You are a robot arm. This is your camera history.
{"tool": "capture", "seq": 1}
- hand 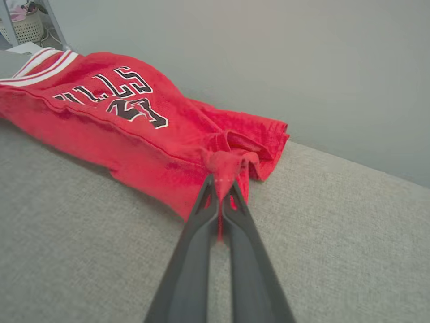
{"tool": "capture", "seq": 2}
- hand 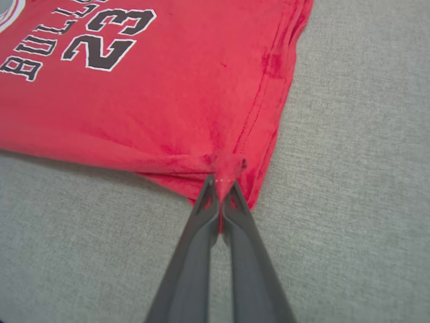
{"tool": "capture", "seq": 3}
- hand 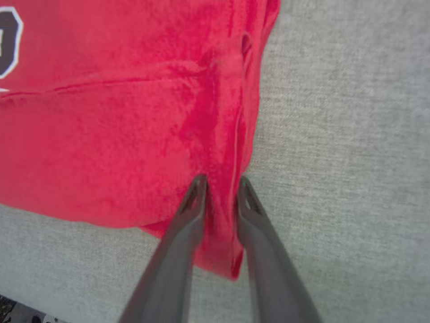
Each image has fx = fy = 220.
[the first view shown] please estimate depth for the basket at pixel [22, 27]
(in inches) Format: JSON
{"result_in": 46.0}
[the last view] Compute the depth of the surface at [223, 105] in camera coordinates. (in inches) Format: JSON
{"result_in": 3.7}
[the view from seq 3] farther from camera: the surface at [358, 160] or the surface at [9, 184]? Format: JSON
{"result": "surface at [9, 184]"}
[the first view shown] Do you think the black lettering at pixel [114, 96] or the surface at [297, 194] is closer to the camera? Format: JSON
{"result": "surface at [297, 194]"}
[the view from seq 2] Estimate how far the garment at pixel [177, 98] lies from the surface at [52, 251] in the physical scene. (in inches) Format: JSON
{"result_in": 5.6}
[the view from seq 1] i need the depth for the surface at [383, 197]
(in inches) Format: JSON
{"result_in": 9.6}
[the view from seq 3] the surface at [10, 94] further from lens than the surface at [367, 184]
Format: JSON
{"result": true}
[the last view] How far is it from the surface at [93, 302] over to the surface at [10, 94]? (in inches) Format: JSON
{"result_in": 5.3}
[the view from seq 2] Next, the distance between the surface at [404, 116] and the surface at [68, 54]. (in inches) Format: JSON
{"result_in": 11.5}
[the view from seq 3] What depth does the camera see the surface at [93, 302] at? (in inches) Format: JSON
{"result_in": 5.2}
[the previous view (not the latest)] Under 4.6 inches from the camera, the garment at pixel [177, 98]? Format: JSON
{"result": false}
